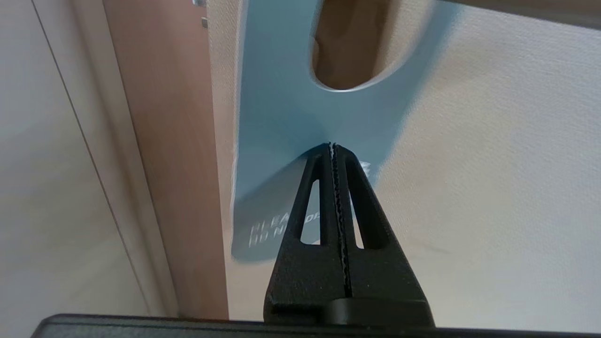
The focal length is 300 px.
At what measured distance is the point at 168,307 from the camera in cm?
84.3

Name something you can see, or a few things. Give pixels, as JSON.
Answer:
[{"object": "sign", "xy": [282, 117]}]
